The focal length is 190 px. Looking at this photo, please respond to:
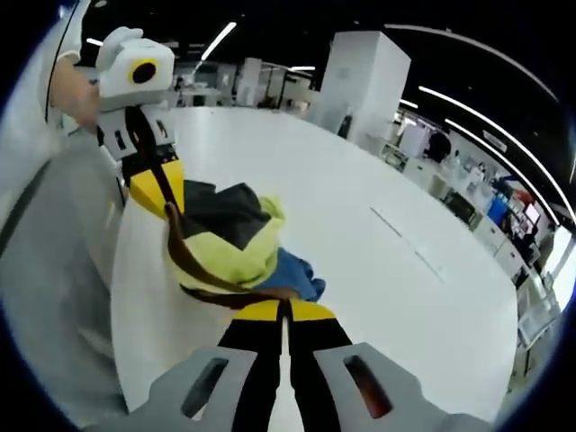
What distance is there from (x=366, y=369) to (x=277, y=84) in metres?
6.939

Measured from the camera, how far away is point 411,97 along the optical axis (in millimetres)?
4621

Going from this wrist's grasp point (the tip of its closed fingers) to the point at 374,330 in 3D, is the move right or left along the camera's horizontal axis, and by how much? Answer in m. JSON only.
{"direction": "right", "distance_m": 0.112}

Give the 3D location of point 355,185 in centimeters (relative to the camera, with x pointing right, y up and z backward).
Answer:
(22.7, 10.0, -58.0)

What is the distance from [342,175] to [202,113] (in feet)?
3.661

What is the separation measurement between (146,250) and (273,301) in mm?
235

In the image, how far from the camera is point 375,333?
0.203 meters

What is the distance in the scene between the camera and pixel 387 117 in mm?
2650

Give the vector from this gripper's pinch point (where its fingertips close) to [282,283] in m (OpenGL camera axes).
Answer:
(-0.014, -0.020, -0.081)

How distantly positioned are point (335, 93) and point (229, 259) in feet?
11.133

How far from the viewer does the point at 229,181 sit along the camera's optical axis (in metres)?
0.434

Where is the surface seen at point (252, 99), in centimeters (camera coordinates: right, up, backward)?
(-104.7, 387.6, -539.5)

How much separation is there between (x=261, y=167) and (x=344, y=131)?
2568 millimetres

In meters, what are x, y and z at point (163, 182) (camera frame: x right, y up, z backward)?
(-0.103, 0.030, -0.138)

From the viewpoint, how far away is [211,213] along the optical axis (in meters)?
0.221

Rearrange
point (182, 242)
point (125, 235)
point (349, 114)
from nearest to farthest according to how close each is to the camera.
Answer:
point (182, 242), point (125, 235), point (349, 114)

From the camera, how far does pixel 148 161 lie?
136mm

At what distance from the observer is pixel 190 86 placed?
4.305 metres

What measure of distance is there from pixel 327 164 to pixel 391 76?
120.49 inches

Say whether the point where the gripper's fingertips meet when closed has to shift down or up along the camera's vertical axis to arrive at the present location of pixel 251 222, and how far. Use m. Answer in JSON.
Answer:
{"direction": "up", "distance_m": 0.048}

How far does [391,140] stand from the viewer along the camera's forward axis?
87.39 inches

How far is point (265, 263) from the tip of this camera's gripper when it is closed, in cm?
10.1

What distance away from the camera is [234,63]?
448.7 cm

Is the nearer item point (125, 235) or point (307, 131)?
point (125, 235)

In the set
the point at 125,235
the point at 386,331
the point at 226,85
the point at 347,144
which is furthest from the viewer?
the point at 226,85

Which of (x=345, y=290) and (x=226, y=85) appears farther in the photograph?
(x=226, y=85)
